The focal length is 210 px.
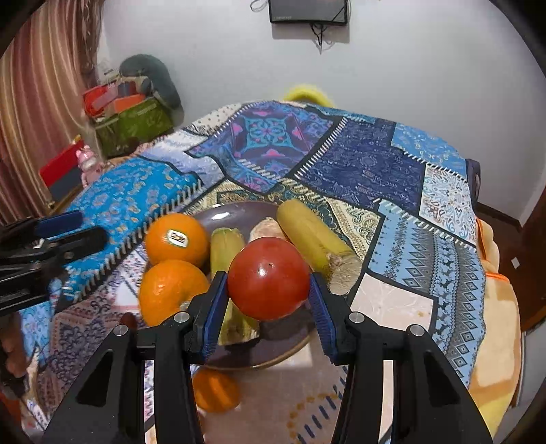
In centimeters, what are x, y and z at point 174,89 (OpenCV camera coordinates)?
(-63.2, -93.4, 112.0)

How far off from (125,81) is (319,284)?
1.616 meters

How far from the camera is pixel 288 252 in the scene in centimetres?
11.1

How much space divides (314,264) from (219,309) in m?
0.081

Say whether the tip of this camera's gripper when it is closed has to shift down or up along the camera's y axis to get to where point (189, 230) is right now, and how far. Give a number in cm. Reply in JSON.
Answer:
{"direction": "up", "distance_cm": 3.3}

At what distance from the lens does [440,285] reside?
0.174 meters

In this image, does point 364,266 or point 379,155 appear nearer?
point 364,266

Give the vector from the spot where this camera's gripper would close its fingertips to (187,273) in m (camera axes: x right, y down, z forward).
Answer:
(-0.061, -0.001, 0.020)

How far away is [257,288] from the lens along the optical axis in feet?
0.332

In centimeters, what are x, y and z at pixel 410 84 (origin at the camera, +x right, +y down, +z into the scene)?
(77.1, -76.3, 73.7)

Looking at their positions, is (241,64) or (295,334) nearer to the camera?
(295,334)

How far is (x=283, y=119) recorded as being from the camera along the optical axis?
41.4 centimetres

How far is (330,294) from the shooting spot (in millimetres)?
93

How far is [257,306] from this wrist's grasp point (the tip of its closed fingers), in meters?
0.028

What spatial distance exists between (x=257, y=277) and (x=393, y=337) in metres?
0.069

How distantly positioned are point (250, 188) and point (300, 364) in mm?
249

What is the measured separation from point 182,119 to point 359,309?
1.643 meters

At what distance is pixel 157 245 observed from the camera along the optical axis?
0.172 m

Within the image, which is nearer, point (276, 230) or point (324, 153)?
point (276, 230)

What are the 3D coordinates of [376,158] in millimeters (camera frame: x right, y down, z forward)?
(201, -124, 335)

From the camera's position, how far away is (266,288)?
0.101 m

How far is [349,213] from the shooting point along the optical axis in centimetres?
27.4

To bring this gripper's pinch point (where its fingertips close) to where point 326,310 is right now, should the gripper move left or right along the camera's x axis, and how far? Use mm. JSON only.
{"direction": "right", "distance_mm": 24}

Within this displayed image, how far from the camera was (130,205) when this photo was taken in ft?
0.858

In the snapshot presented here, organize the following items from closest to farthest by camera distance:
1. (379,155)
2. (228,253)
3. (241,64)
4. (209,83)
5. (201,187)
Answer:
(228,253) → (201,187) → (379,155) → (241,64) → (209,83)

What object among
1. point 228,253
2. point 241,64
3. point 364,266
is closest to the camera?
point 228,253

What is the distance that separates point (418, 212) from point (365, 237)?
11.8 cm
